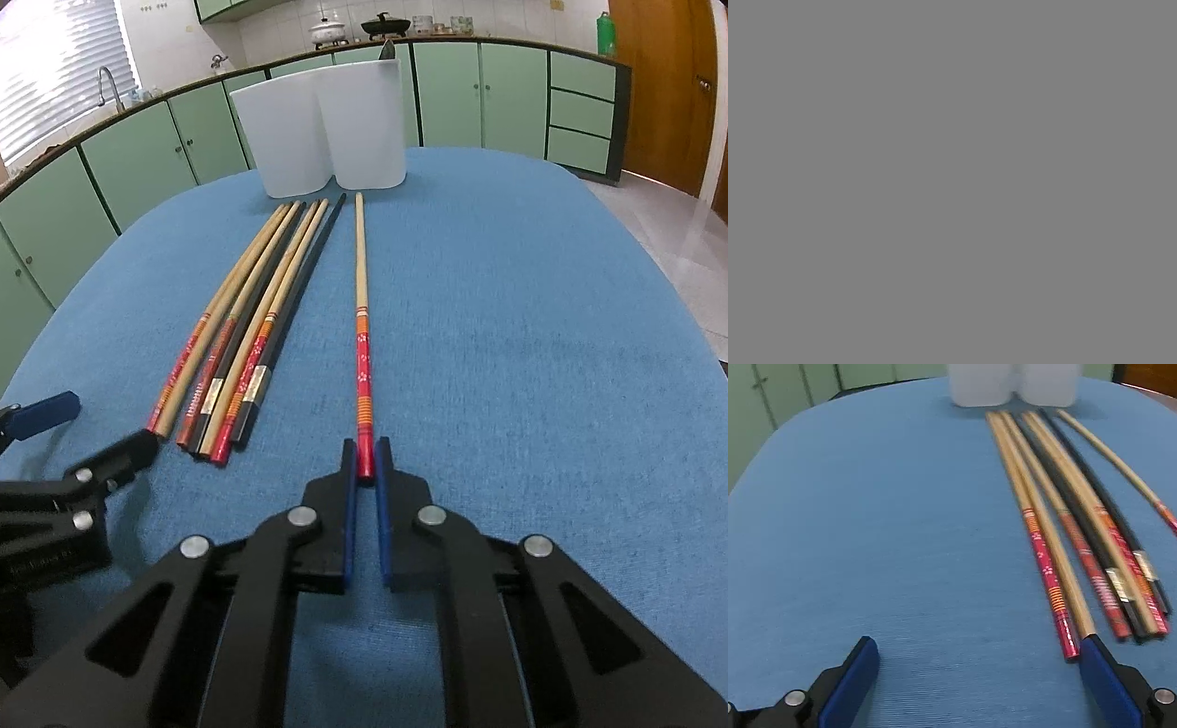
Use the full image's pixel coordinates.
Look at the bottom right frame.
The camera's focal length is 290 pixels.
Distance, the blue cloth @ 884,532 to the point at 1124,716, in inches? 6.0 inches
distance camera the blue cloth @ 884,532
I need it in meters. 0.169 meters
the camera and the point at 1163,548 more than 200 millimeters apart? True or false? false
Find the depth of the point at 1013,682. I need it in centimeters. 10.6 centimeters
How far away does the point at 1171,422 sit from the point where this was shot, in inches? 10.9 inches
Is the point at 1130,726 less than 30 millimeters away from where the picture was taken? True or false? false
